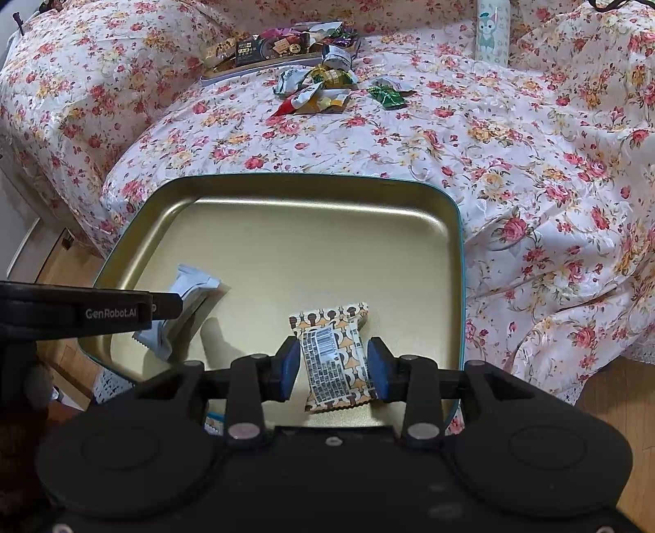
The pale packet at pixel 192,287 appears at a camera distance of 23 cm.
Checking the spot at 149,56 against the tan patterned packet at pixel 331,349, the one with less depth is the tan patterned packet at pixel 331,349.
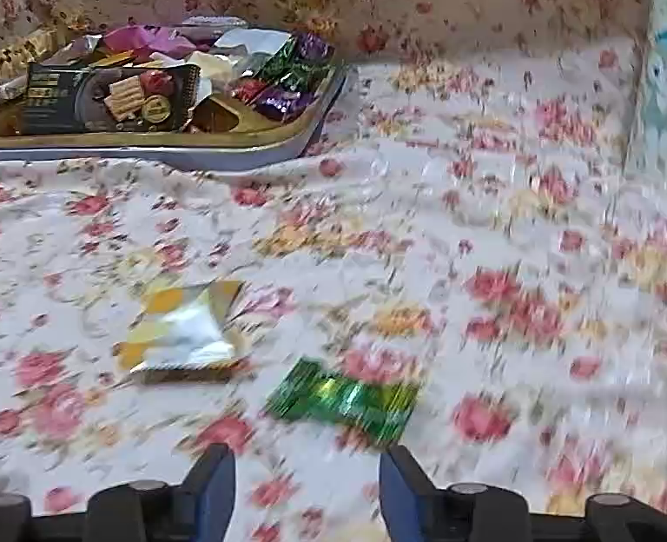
The crinkly green foil candy wrapper at pixel 345,399 appears at a camera distance of 27 cm.
Checking the spot at 149,346 against the spot at 570,137, the one with less depth is the spot at 149,346.
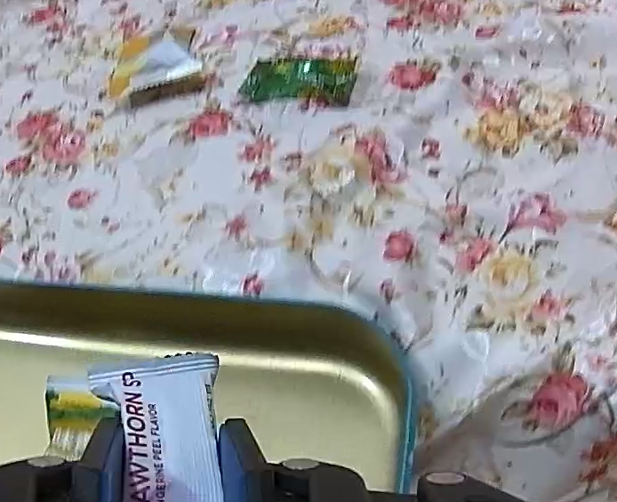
The white hawthorn packet at pixel 171,455 appears at a camera distance of 13 cm.
Checking the green packet at pixel 300,81 against the floral bed at pixel 602,223, the one with less depth is the floral bed.
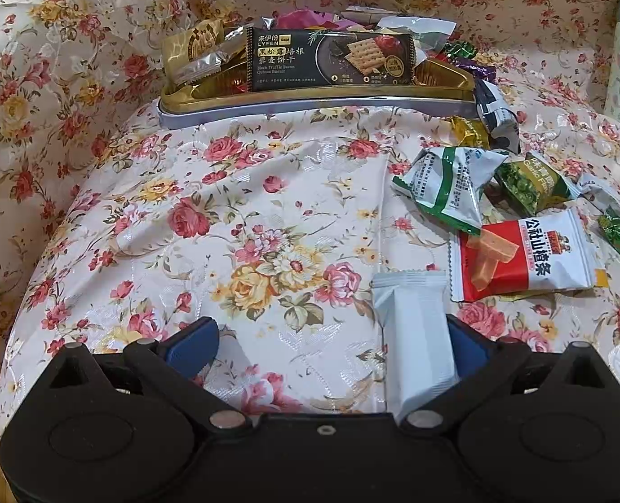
The gold tray at pixel 316,94 appears at a camera distance of 24 cm.
Checking the flowered cloth at pixel 244,219 against the pale grey packet at pixel 414,340, the one with less depth is the pale grey packet.
